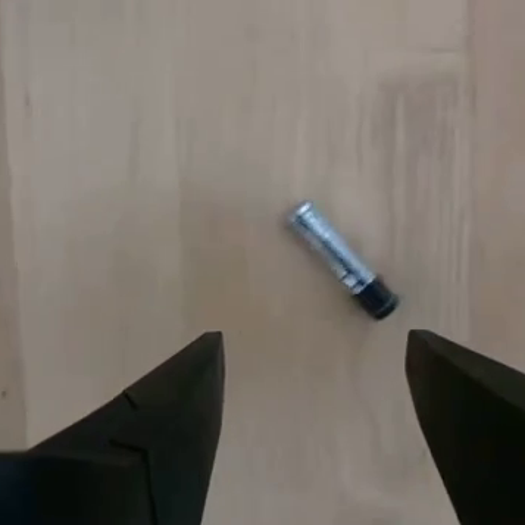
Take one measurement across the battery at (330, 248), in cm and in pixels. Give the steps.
True size ~ 4.3 cm
Opposite edges: (294, 208), (389, 313)
Apparent size = sqrt((389 - 294)**2 + (313 - 208)**2) = 142 px
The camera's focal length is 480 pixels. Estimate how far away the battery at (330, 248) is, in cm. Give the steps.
Depth = focal length * true size / apparent size = 480 * 4.3 / 142 = 14.5 cm
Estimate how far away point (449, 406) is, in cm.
8.2
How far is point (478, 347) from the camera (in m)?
0.155
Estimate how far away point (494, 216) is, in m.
0.153
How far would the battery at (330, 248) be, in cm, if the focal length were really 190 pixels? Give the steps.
Depth = focal length * true size / apparent size = 190 * 4.3 / 142 = 5.8 cm
